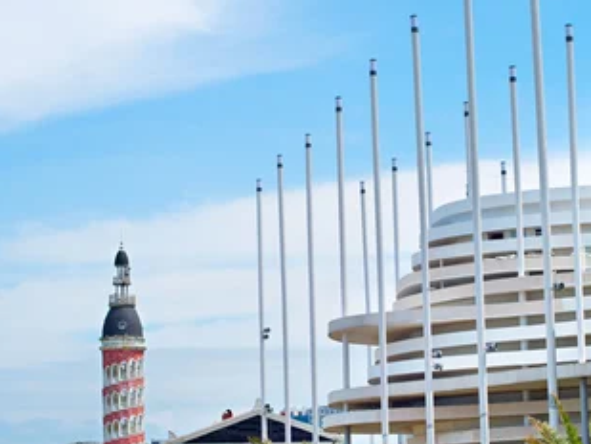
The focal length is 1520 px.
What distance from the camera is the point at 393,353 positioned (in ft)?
217

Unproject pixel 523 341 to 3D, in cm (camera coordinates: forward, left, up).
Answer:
(6709, -1008, -529)

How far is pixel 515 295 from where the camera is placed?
69347 millimetres

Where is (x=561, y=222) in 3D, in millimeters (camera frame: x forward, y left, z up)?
(73504, -12877, -43)

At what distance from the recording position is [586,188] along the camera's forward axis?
247 feet

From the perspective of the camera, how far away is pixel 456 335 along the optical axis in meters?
65.4

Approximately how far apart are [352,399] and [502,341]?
7.84 metres

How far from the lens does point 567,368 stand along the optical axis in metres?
51.4

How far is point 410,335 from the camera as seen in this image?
6787 centimetres

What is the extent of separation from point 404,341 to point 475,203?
84.4 ft

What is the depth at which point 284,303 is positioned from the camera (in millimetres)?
58654

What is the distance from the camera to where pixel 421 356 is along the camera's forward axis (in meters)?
66.4

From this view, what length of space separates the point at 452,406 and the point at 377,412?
3.22 metres

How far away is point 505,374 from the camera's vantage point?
57287 mm

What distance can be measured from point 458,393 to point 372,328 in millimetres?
5193

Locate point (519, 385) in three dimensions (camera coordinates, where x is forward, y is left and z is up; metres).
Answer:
(59.96, -8.86, -6.48)
